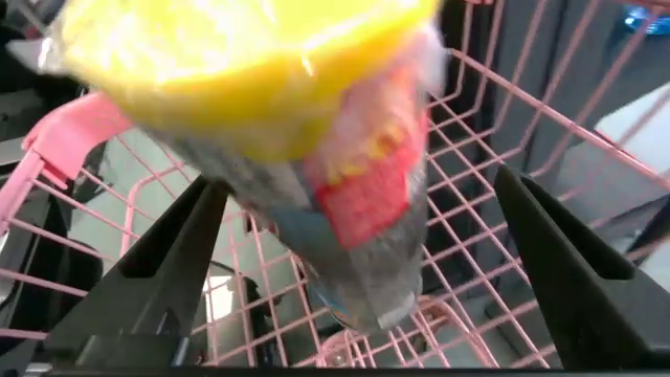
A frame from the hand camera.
In camera coordinates, the point at (596, 266) has a depth of 81 millimeters.
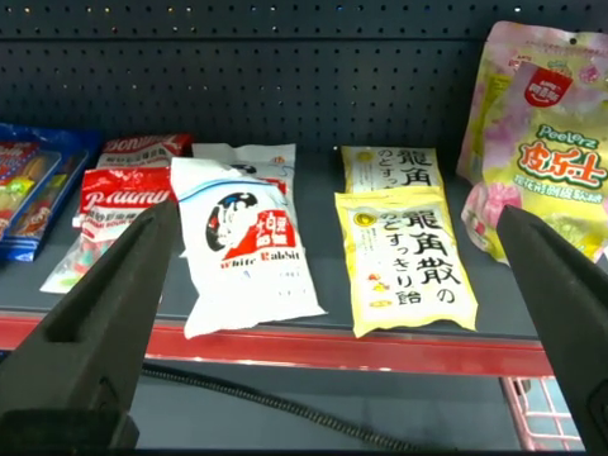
In camera coordinates, the point at (375, 209) has a depth of 422 millimeters.
